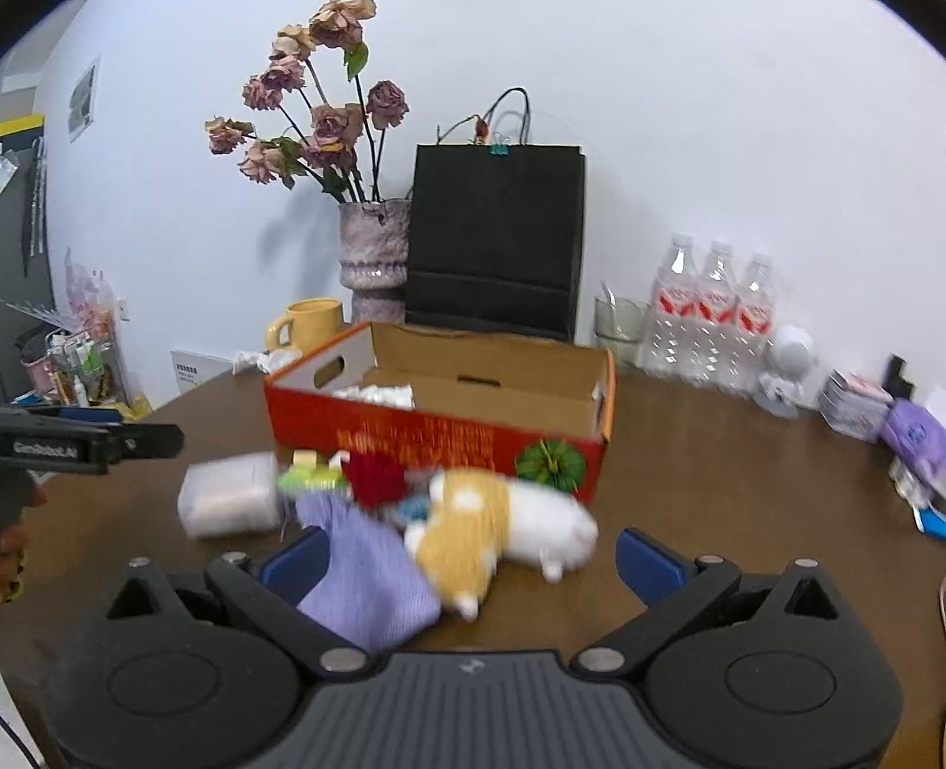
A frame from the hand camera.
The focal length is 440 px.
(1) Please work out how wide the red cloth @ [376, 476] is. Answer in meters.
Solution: 0.044
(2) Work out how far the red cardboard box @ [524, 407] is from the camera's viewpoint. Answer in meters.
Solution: 0.532
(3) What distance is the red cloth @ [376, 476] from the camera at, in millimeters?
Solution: 326
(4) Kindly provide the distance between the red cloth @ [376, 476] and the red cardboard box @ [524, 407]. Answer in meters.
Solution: 0.253
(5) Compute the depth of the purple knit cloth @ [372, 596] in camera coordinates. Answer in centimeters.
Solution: 23.7
